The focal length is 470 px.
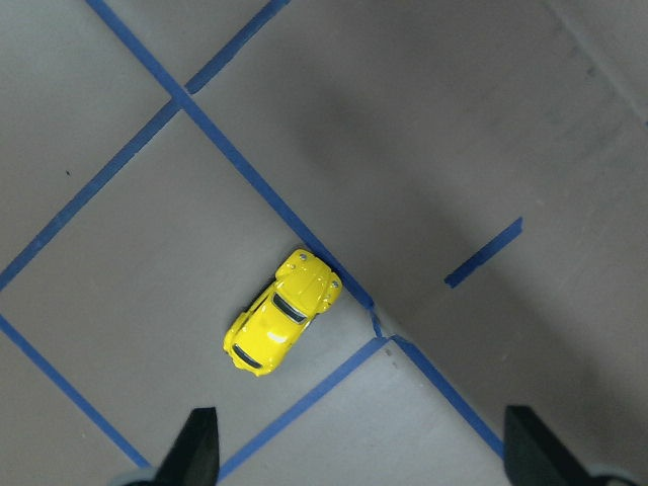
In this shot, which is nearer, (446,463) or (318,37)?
(318,37)

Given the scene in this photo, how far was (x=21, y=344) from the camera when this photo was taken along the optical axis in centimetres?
39.4

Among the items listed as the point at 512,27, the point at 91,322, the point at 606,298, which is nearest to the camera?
the point at 512,27

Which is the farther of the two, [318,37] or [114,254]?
[114,254]

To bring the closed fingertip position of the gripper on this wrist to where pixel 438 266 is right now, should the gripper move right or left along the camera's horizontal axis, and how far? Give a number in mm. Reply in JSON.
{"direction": "right", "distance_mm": 74}

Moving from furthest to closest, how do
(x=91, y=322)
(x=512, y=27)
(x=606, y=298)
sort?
(x=91, y=322) > (x=606, y=298) > (x=512, y=27)

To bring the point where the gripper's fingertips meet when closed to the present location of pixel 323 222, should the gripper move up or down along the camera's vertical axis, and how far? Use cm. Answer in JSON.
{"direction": "up", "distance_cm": 7.4}

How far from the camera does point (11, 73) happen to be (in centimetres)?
35.8

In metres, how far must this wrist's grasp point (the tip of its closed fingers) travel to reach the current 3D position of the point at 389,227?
0.216

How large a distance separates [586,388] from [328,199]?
0.835 feet

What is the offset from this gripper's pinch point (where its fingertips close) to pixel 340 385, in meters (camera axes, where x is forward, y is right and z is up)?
(0.225, -0.002, -0.059)

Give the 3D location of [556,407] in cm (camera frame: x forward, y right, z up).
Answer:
(37.6, 18.4, -13.3)

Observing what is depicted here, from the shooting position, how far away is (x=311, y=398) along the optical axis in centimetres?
38.8

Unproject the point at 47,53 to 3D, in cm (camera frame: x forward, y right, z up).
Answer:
(35.4, -21.4, 14.4)

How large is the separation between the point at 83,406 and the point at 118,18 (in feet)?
1.038

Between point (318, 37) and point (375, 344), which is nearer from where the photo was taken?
point (318, 37)

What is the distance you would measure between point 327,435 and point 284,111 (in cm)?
26.6

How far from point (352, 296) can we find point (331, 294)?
28 millimetres

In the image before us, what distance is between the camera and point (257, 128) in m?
0.355

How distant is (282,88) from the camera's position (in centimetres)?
34.9

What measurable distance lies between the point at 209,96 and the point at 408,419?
301 millimetres

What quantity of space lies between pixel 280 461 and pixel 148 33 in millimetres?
358

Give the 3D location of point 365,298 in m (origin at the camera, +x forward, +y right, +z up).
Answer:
(0.372, 0.029, -0.044)

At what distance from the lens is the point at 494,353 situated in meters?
0.372

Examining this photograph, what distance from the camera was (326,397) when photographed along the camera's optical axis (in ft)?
1.271

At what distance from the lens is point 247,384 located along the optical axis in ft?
1.279

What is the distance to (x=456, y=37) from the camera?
1.103 ft
